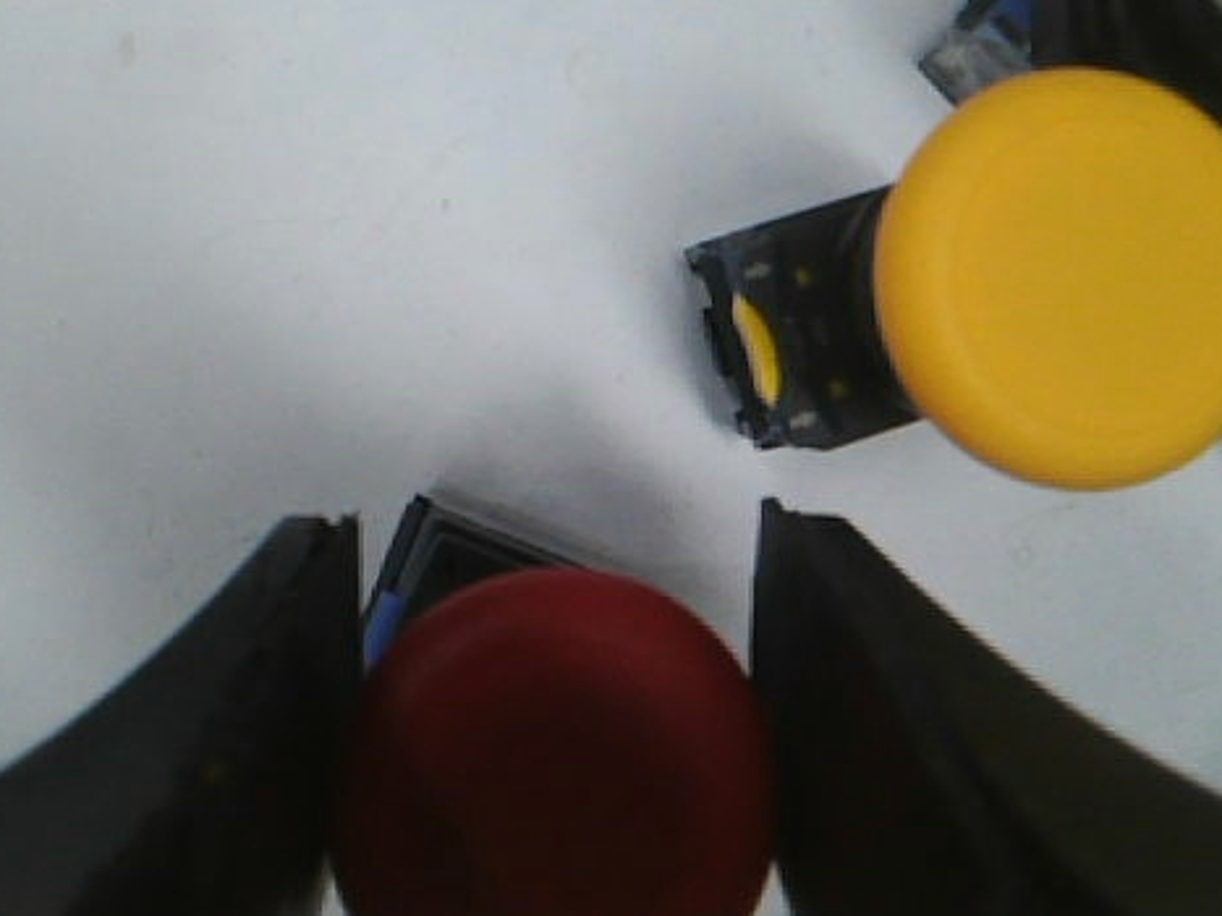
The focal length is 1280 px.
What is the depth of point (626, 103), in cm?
19.0
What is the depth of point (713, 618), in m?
0.189
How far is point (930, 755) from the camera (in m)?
0.082
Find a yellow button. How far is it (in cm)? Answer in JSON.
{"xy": [1082, 273], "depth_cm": 11.6}
